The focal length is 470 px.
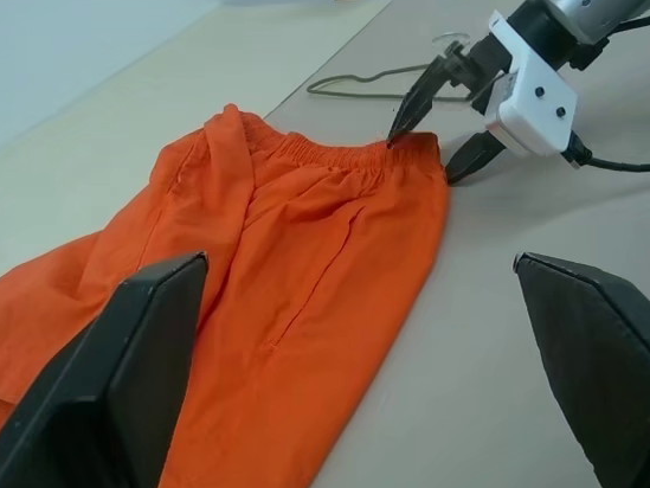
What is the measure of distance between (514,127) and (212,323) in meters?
0.23

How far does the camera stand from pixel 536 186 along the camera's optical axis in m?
0.36

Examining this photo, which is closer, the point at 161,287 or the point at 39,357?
the point at 161,287

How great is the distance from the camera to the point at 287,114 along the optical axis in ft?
1.77

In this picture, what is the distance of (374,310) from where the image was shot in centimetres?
30.0

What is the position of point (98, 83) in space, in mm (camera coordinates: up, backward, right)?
(266, -763, -374)

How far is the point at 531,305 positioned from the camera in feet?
0.33

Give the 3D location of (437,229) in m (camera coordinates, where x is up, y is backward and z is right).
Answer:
(0.011, -0.340, 0.081)

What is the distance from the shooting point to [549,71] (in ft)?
0.95

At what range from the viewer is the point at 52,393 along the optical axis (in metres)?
0.06

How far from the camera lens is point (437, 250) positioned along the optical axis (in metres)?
0.33

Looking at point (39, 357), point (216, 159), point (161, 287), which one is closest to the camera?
point (161, 287)

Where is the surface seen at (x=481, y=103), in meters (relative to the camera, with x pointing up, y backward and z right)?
(0.096, -0.321, 0.107)

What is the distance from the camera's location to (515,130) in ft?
0.93

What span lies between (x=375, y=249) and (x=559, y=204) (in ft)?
0.44

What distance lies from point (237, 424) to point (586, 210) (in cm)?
26.8

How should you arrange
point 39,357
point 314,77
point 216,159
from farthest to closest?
point 314,77
point 216,159
point 39,357

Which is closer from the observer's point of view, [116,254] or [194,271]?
[194,271]

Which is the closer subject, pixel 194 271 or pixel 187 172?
pixel 194 271

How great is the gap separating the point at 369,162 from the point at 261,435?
0.24 metres

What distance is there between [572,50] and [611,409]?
31.1 centimetres

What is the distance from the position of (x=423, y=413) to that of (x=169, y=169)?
280 mm

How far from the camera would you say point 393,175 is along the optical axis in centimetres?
38.2
